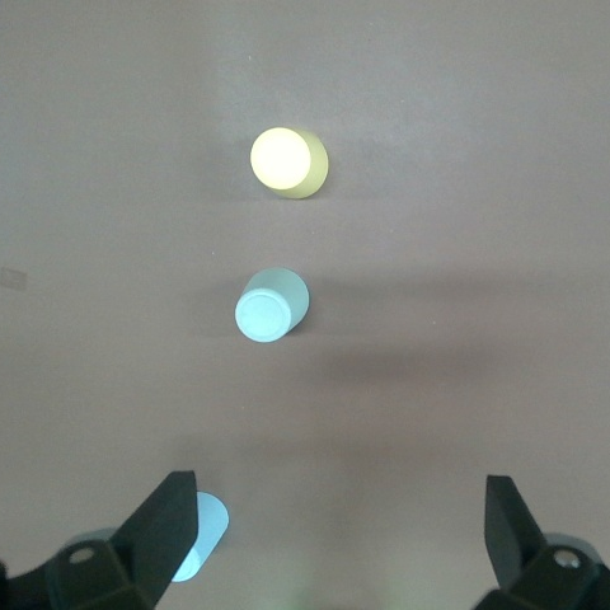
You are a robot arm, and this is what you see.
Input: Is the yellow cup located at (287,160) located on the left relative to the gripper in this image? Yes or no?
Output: yes
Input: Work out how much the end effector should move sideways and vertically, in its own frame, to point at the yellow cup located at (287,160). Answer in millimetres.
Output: It's 71 millimetres left and 161 millimetres up in the gripper's frame.
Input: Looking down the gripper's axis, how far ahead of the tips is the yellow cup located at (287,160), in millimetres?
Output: That'd be 317 millimetres.
